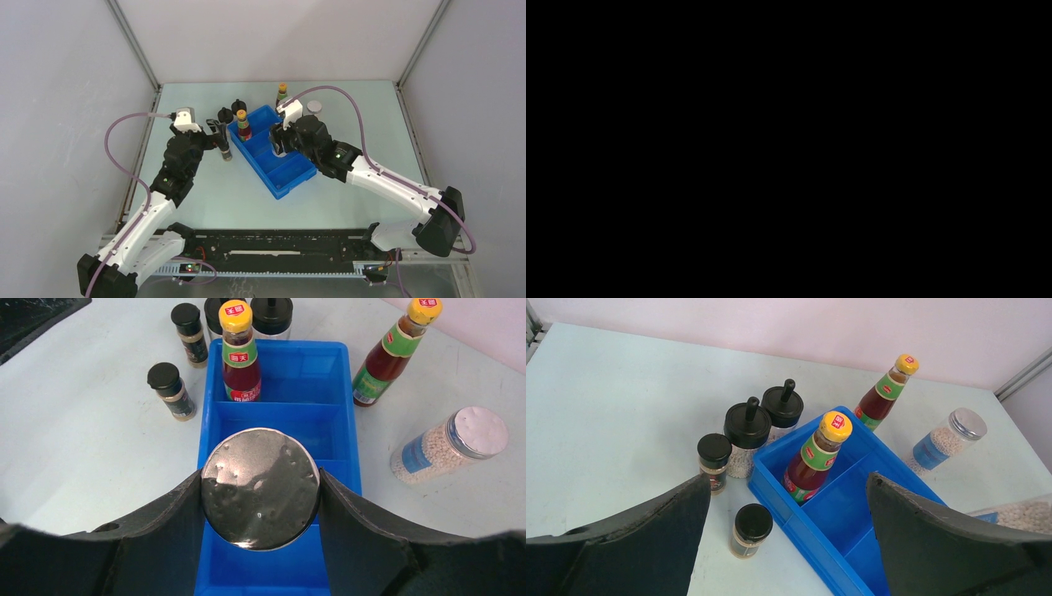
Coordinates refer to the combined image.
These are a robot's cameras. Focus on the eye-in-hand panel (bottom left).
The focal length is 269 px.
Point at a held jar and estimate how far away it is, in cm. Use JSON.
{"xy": [260, 487], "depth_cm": 12.3}
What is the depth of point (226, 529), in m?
0.12
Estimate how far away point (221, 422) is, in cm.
41.8
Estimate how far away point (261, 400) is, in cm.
44.4
